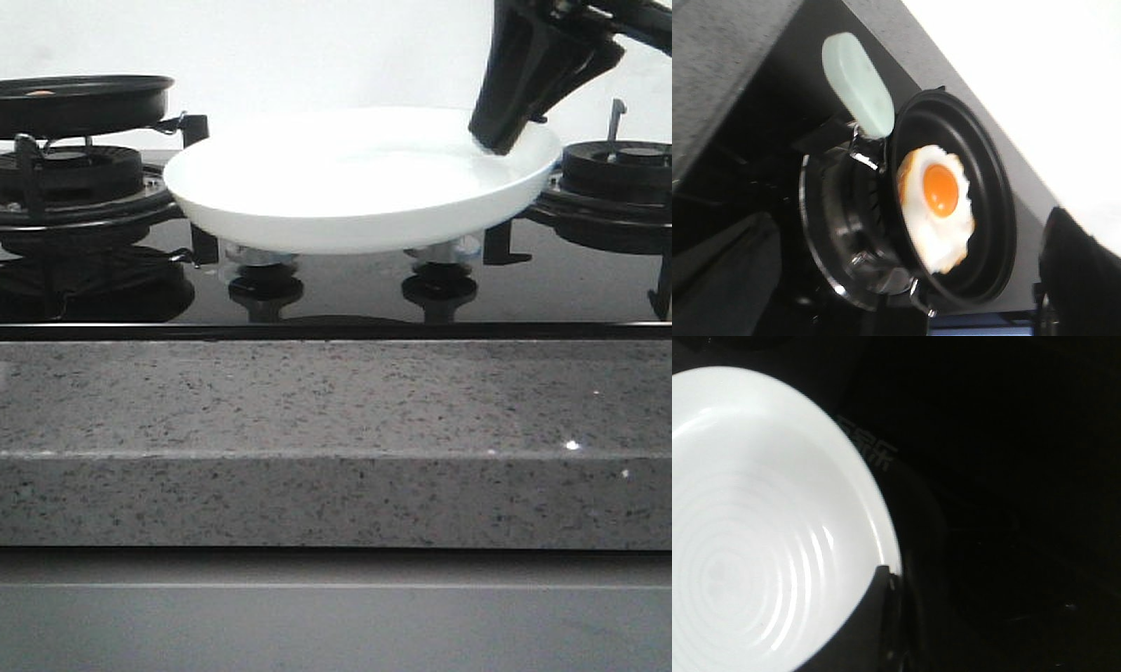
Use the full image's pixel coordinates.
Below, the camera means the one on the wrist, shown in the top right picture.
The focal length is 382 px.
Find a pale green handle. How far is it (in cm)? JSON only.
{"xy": [858, 84], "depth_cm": 19.1}
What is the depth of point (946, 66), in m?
0.531
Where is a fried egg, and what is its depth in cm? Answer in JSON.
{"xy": [937, 205], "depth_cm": 28.5}
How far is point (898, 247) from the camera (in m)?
0.240
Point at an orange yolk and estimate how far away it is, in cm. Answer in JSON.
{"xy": [942, 190], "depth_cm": 29.0}
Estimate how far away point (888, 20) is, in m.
0.448
